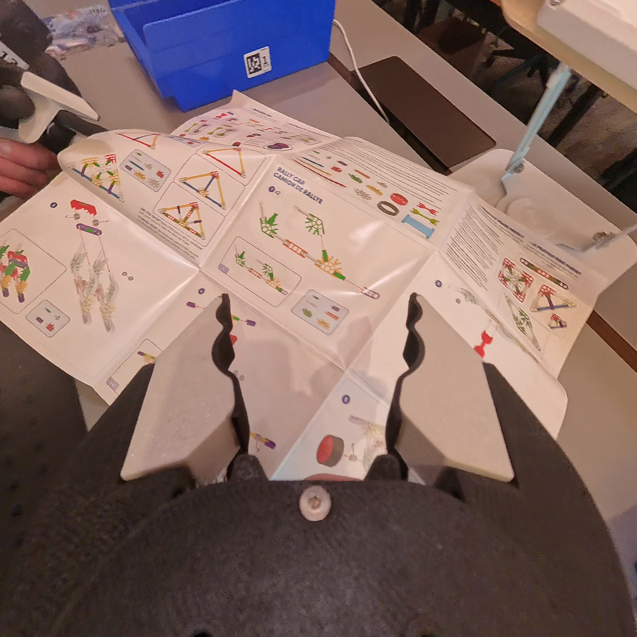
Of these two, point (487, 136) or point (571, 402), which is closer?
point (571, 402)

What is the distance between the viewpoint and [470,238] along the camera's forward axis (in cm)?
29.0

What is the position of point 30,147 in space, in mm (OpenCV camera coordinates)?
(-310, -184, 288)

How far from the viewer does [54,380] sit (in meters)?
0.257

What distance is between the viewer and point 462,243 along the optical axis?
278 mm

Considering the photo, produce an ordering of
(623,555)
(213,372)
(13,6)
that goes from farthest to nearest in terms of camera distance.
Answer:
(13,6) > (623,555) > (213,372)

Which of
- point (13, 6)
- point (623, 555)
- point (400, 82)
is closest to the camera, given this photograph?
point (623, 555)

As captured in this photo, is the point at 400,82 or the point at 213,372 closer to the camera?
the point at 213,372

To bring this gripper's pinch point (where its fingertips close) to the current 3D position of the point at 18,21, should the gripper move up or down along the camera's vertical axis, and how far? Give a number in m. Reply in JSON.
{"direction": "up", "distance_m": 0.297}

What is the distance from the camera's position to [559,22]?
0.198 metres

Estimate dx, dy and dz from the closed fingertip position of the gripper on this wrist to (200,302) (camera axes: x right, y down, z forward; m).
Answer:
(-0.117, -0.001, 0.111)

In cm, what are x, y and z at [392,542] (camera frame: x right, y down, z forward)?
(1.2, 3.7, 4.5)

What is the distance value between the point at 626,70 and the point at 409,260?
185mm

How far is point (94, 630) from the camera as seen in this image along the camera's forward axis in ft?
0.119

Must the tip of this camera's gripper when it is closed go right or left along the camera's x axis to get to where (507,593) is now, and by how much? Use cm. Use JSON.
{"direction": "right", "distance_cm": 2.8}

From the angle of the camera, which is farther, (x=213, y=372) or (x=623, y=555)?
(x=623, y=555)

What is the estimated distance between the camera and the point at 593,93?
1.294m

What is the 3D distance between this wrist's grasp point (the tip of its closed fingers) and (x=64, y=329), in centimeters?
25.6

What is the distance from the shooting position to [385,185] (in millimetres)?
292

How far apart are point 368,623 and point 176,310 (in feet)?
0.895

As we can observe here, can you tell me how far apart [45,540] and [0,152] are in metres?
0.415

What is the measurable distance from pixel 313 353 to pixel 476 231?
0.777 ft

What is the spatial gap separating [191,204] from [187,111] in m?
0.255

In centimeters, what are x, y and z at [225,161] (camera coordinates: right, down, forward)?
(-9.7, -16.3, 27.8)

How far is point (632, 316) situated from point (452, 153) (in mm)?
297

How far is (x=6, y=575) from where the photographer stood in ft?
0.654

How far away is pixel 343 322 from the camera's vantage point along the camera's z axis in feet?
0.757
